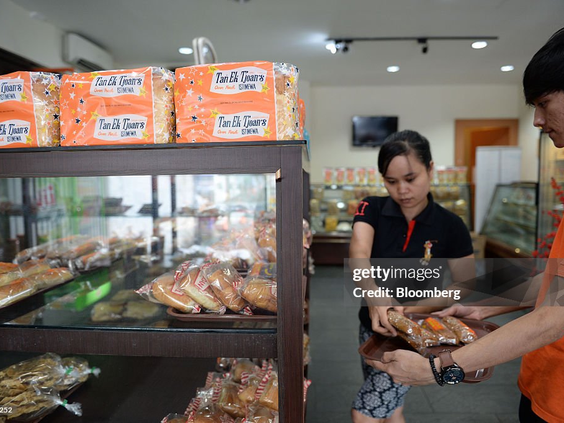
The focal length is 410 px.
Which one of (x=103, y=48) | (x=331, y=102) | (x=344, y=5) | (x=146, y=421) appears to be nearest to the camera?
(x=146, y=421)

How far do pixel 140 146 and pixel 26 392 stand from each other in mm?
940

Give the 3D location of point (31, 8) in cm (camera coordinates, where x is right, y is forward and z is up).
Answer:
(-256, 415, 207)

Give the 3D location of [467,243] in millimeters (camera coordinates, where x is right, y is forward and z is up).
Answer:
(790, 1727, -136)

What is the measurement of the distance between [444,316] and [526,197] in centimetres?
531

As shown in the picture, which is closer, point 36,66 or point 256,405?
point 256,405

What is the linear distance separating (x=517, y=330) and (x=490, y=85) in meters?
7.95

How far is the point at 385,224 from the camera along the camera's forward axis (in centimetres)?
174

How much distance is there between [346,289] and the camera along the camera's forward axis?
1.71 meters

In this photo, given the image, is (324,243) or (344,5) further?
(324,243)

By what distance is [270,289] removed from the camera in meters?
1.03

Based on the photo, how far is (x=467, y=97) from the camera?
25.1ft

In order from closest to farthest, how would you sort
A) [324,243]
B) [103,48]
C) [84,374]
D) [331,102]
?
1. [84,374]
2. [103,48]
3. [324,243]
4. [331,102]

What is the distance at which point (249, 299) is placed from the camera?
102 cm

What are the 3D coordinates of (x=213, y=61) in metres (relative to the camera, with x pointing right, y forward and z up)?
(-0.39, 2.29, 0.85)

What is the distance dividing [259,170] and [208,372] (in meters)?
0.92

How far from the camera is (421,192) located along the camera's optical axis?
5.38ft

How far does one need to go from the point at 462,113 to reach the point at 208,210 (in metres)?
6.68

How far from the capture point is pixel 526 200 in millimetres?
5816

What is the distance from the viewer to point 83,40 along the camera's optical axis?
4.97 metres

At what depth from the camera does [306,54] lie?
5731 millimetres

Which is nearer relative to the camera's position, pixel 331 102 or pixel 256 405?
pixel 256 405

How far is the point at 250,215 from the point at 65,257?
3.50ft
